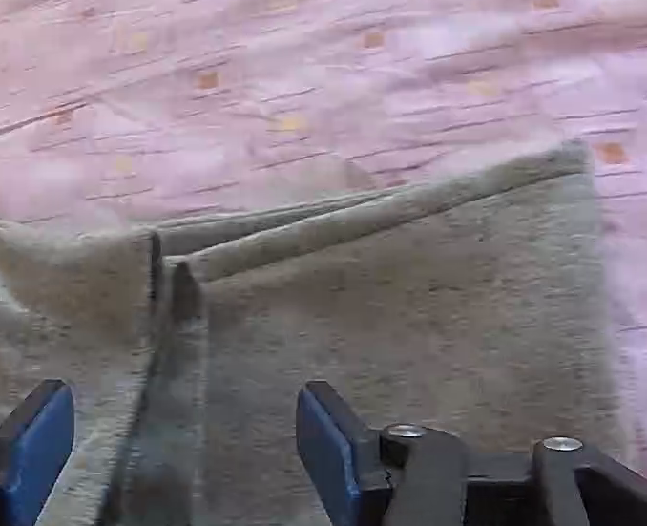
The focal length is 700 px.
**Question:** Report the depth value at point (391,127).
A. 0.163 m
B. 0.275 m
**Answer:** B. 0.275 m

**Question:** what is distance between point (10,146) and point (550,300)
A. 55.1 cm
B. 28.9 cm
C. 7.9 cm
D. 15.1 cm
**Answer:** B. 28.9 cm

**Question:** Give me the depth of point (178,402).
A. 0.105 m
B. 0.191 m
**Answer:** B. 0.191 m

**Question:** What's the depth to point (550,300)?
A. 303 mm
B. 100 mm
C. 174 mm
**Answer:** C. 174 mm

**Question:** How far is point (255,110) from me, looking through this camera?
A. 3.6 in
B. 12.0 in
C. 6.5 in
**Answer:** B. 12.0 in

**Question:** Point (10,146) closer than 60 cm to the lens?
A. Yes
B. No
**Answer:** A. Yes

